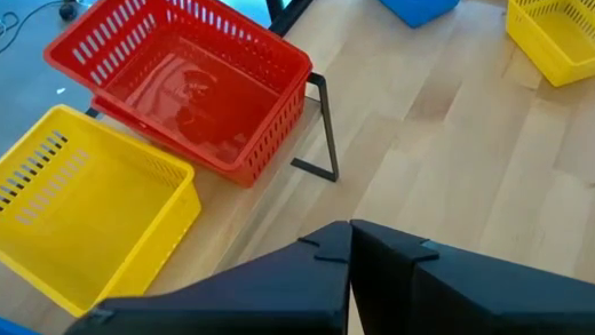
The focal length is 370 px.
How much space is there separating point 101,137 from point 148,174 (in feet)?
0.160

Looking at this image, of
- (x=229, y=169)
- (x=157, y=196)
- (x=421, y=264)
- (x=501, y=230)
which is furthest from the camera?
(x=501, y=230)

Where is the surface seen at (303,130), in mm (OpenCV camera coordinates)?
(6, -33, 335)

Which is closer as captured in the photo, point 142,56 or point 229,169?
point 229,169

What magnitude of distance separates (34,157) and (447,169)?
0.430m

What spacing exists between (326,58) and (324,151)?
0.174 m

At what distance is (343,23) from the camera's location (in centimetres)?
62.5

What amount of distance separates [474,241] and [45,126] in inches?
17.02

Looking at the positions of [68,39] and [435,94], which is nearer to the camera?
[68,39]

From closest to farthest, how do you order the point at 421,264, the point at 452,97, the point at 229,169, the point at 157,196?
the point at 421,264 → the point at 229,169 → the point at 157,196 → the point at 452,97

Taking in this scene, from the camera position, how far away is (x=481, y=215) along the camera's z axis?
0.421 m

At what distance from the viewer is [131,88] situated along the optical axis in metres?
0.335

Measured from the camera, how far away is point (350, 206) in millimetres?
453

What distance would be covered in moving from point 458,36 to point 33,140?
564mm

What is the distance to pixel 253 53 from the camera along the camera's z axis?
336 millimetres

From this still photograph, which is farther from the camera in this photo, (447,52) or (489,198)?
(447,52)

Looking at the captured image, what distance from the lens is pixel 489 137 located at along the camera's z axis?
0.471 metres

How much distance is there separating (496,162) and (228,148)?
0.331 m

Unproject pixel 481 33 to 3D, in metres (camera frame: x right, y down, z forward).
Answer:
(0.284, -0.207, 0.564)

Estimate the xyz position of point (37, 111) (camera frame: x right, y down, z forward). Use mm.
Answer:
(-1262, -271, 1834)

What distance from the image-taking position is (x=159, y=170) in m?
0.307

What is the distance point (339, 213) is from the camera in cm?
45.1

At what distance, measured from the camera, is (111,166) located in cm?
34.1
